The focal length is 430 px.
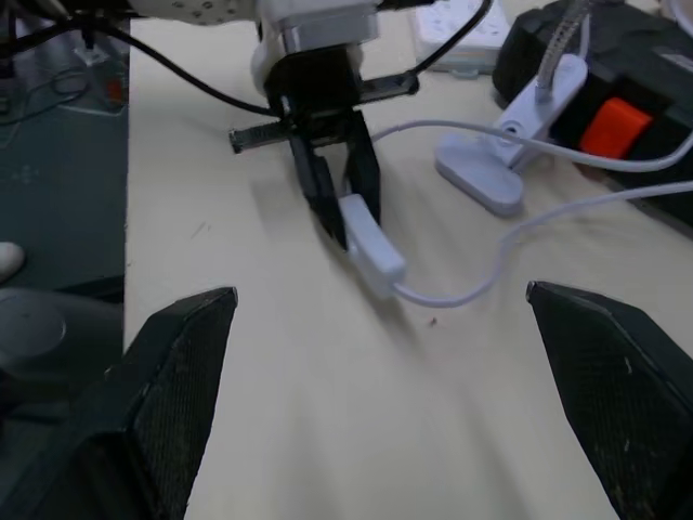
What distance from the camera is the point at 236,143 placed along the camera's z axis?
0.757ft

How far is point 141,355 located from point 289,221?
0.706ft

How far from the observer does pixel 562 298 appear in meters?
0.089

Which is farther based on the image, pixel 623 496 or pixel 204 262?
pixel 204 262

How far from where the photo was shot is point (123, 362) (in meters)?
0.065

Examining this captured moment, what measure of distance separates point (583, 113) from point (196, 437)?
33.0 centimetres

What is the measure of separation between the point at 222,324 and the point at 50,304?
0.346m

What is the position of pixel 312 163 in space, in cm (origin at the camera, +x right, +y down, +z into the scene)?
(-1.5, -5.3, 23.1)

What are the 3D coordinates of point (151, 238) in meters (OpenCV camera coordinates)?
(-0.118, -0.013, 0.265)

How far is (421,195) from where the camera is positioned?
299mm

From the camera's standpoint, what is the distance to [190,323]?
0.246 ft

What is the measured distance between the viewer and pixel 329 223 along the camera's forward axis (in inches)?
8.97

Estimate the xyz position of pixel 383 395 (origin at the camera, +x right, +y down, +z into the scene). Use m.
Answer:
(0.022, 0.069, 0.218)

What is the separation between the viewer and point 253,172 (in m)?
0.300

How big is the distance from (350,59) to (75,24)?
16.9cm

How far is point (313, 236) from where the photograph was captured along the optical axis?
27.1 centimetres

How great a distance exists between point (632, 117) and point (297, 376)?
0.271 metres

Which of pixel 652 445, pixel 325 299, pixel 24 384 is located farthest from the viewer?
pixel 24 384

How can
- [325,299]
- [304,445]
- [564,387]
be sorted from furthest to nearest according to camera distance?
[325,299], [304,445], [564,387]

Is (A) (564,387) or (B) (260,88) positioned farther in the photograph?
(B) (260,88)

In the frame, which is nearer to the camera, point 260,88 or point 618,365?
point 618,365

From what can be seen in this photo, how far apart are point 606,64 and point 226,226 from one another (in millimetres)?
278

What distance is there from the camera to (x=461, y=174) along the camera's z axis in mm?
296
